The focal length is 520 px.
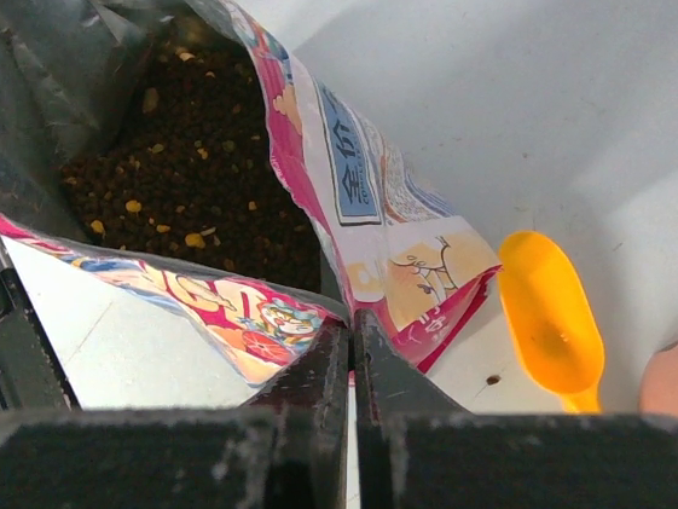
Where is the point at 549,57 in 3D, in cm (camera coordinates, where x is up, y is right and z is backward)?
(17.2, 18.4, -44.7)

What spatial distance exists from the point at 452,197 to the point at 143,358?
0.31 meters

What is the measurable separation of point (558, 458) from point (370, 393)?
0.181 ft

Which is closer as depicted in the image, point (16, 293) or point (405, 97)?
point (405, 97)

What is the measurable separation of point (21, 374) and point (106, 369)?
8.9cm

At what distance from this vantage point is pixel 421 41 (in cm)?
47.4

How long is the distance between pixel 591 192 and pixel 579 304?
0.10 m

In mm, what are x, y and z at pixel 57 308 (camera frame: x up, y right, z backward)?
(-52, -270, -504)

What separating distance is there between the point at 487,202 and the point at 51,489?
0.43 m

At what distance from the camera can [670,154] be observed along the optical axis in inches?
16.26

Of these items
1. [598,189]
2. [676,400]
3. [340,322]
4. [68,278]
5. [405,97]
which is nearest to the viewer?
[340,322]

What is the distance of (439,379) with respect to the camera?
420mm

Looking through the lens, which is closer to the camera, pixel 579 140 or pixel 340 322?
pixel 340 322

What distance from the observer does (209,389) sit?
1.507 ft

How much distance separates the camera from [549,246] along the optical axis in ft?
1.22

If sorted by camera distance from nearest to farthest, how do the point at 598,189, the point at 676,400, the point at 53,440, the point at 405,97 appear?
the point at 53,440 < the point at 676,400 < the point at 598,189 < the point at 405,97

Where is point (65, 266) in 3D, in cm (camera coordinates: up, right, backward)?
(-1.2, -26.4, -50.9)

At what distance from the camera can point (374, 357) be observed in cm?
10.3

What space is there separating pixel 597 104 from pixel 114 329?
0.47 meters

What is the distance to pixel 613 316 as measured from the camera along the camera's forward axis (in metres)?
0.40

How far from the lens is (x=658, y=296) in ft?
1.30

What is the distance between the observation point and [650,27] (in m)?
0.43

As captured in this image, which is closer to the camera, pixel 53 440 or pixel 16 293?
pixel 53 440
